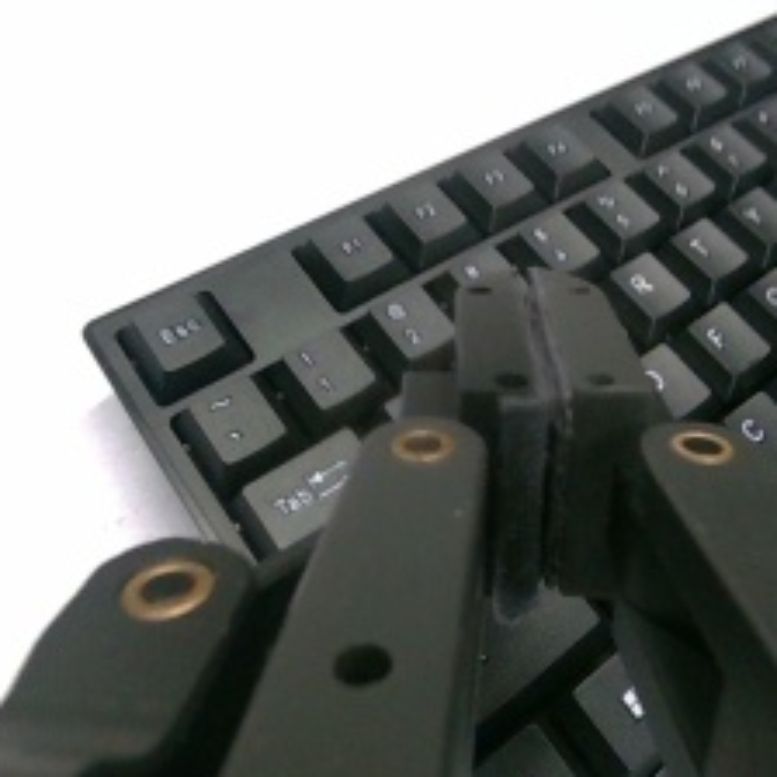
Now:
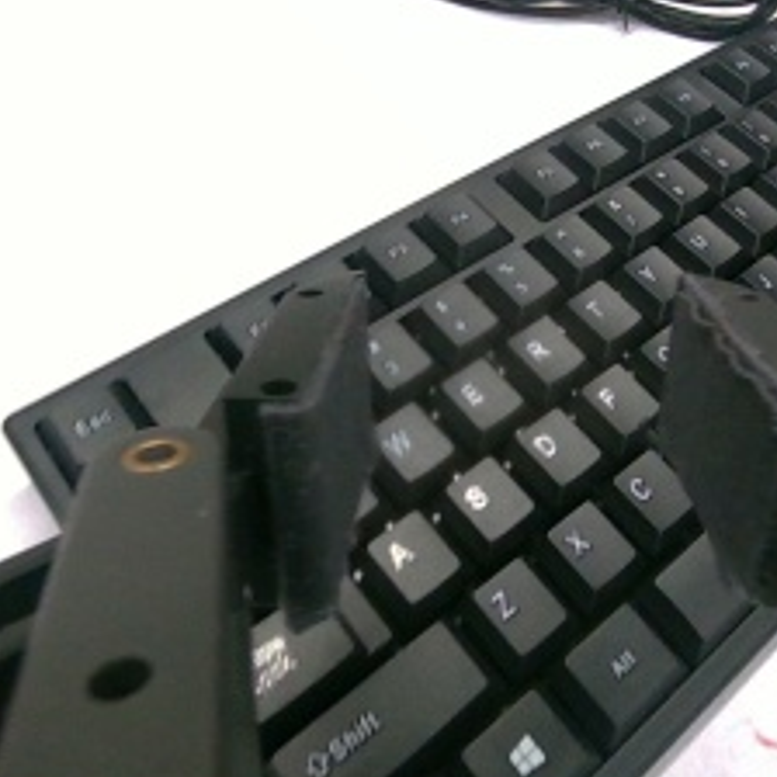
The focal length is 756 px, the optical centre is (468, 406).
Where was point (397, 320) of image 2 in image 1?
[494, 247]
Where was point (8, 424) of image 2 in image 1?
[88, 331]
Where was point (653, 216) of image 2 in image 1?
[757, 158]
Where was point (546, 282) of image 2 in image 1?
[648, 217]
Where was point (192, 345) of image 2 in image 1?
[280, 261]
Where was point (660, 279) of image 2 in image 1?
[765, 221]
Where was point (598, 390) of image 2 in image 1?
[705, 328]
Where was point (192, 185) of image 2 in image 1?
[270, 109]
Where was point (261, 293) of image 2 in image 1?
[353, 211]
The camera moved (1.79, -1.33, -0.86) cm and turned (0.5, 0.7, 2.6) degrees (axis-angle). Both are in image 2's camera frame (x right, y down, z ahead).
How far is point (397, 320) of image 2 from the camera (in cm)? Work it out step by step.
In image 1: (494, 247)
Lens distortion: small
With the camera's turn undone = (494, 247) rotated by (-0.5, -0.7, -2.6) degrees = (478, 253)
Disparity in x = 478 - 397 = 81 px
Pixels from centre = 478 - 468 = 10 px
Depth = (focal length * move right - pixels from centre * move ahead) / disparity = (756 * 1.79 - 10 * (-0.86)) / 81 = (1353.24 - (-8.6)) / 81 = 1361.84 / 81 = 16.8 cm
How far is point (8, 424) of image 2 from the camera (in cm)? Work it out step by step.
In image 1: (88, 331)
Lens distortion: small
With the camera's turn undone = (88, 331) rotated by (-0.5, -0.7, -2.6) degrees = (74, 355)
Disparity in y = 355 - 424 = -69 px
Pixels from centre = 355 - 406 = -51 px
Depth = (focal length * move down - pixels from centre * move ahead) / disparity = (756 * (-1.33) - (-51) * (-0.86)) / (-69) = (-1005.48 - 43.86) / (-69) = -1049.34 / (-69) = 15.2 cm
